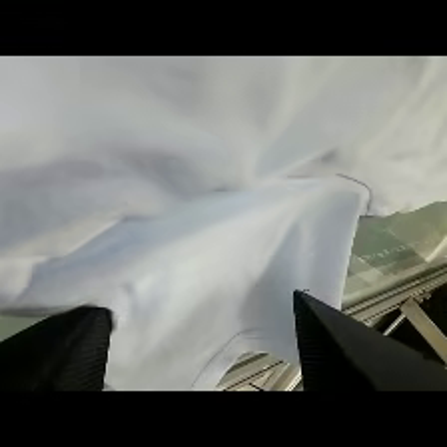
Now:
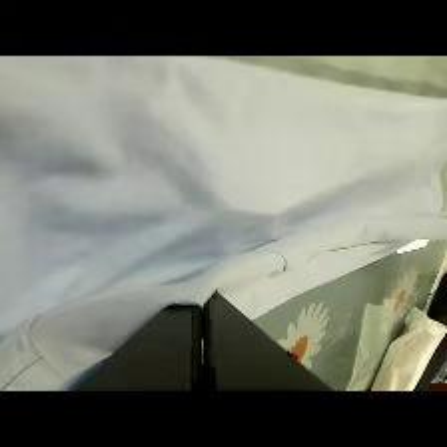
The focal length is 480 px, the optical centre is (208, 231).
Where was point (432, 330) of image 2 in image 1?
out of view
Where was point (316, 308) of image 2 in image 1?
out of view
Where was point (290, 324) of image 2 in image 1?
out of view
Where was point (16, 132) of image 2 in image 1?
out of view
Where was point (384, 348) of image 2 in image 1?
out of view
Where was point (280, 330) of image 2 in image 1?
out of view
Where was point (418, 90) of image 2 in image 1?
out of view
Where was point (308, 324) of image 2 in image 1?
out of view
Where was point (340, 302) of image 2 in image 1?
out of view
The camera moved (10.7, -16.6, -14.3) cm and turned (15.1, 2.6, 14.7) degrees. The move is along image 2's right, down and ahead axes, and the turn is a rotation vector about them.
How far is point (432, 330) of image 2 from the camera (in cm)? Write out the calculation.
Same point in image 1: out of view, so can't triangulate
Estimated depth: about 81.5 cm
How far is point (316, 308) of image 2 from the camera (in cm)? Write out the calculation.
Same point in image 1: out of view, so can't triangulate
Estimated depth: about 52.0 cm
